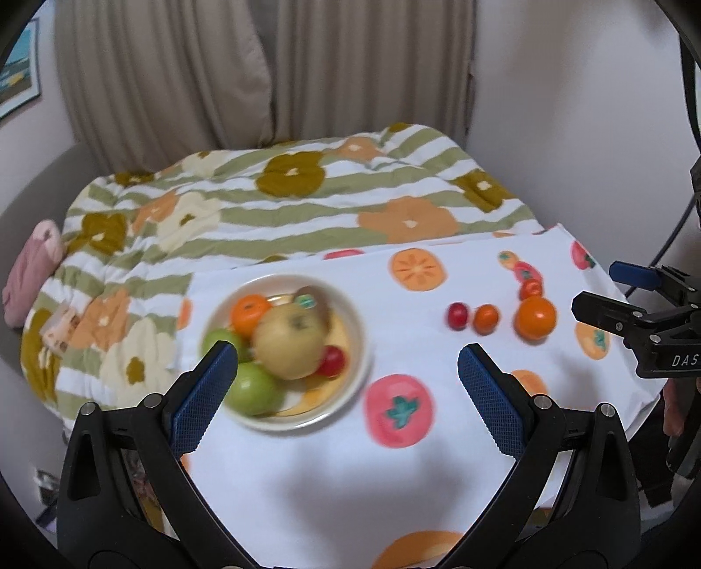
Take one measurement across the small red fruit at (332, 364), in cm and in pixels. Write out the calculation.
Physical size ≈ 3.4 cm
Edge pixels: (327, 378), (339, 347)
Size in the image = √((339 − 327)² + (378 − 347)²) = 33 px
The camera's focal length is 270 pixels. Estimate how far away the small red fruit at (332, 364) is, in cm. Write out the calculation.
Distance = focal length × physical size / size in the image = 270 × 3.4 / 33 = 27.8 cm
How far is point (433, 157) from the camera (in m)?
0.992
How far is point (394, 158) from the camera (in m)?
1.054
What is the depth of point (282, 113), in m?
1.039
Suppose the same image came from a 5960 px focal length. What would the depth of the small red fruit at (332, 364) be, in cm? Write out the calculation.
Distance = focal length × physical size / size in the image = 5960 × 3.4 / 33 = 614.1 cm
